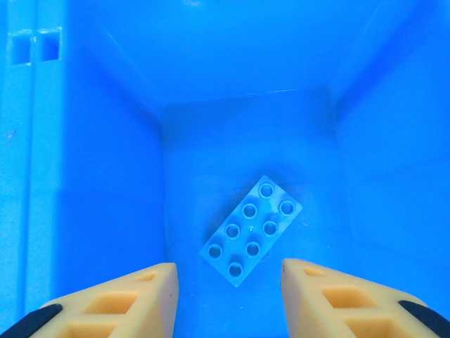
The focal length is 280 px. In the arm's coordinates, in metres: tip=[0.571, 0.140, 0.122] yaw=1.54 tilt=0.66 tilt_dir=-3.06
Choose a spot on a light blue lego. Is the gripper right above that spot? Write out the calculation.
Light blue lego: at (261, 217)
Spot straight below the gripper: (238, 255)
Gap right in the picture ≈ 0.014 m
Gap up in the picture ≈ 0.021 m
Picture right, in the arm's axes = (cos(yaw), sin(yaw)) = (cos(1.54), sin(1.54)) = (0.031, 1.000)
Picture up, in the arm's axes = (-sin(yaw), cos(yaw)) = (-1.000, 0.031)
Move = gap right × picture right + gap up × picture up = 0.014 × (0.031, 1.000) + 0.021 × (-1.000, 0.031) = (-0.021, 0.015) m
Target = tip + move = (0.571, 0.140) + (-0.021, 0.015) = (0.550, 0.155) m
Distance to move = √((-0.021)² + 0.015²) = 0.026 m
Lined up (within 0.02 m)? 0.026 ≥ 0.02, so no
